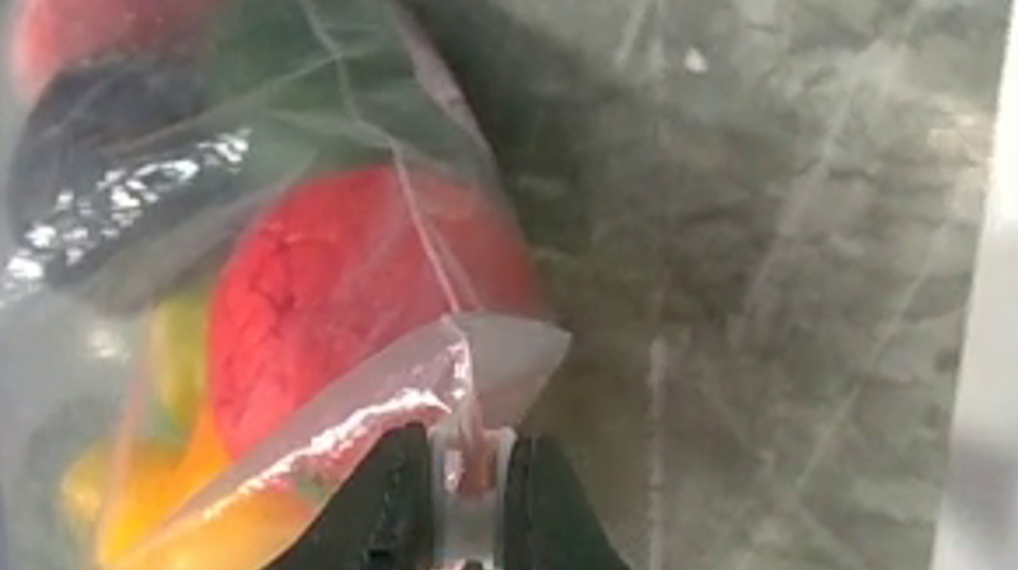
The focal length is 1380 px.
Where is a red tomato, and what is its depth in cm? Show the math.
Pixel: (365, 253)
Edge pixels: (208, 350), (501, 209)
Size in pixels = √((501 - 208)² + (350 - 209)²) = 325 px
Physical size ≈ 6.5 cm
Distance from the camera = focal length × physical size / size in pixels = 1380 × 6.5 / 325 = 27.6 cm
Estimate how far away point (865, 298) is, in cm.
25.9
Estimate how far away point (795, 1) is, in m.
0.253
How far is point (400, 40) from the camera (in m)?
0.304
